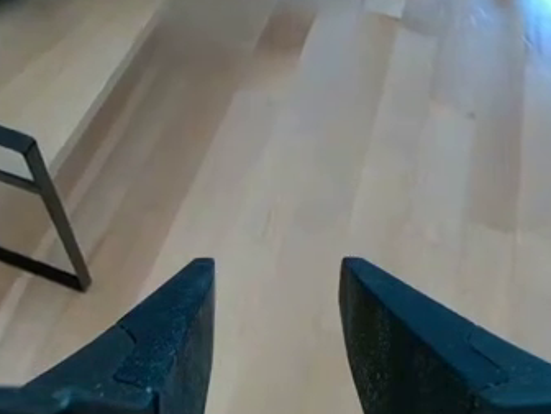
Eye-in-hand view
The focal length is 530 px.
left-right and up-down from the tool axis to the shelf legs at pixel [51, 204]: Left 112 mm, down 60 mm.
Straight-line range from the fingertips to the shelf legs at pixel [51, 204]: 227 mm.
